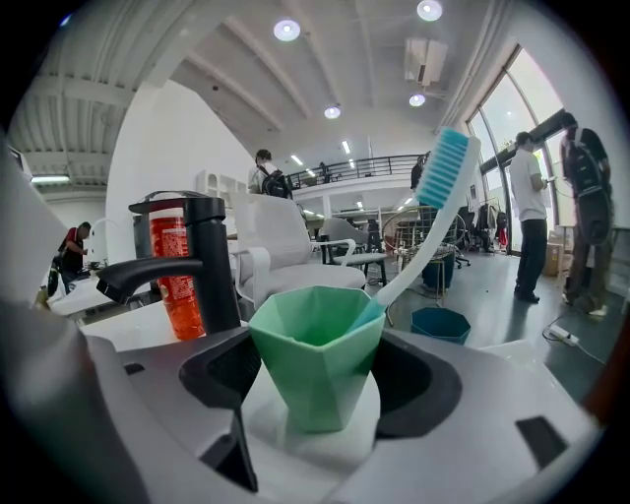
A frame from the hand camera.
Question: Looking at this photo, what's the depth of the spot at pixel <253, 142> in meters?
Answer: 4.72

Question: what is distance of the spot at pixel <397, 320> to the camera
Answer in meters.
Answer: 0.96

Question: Give the depth of the spot at pixel <310, 136> relative to the camera. Answer in meters.
Answer: 4.91

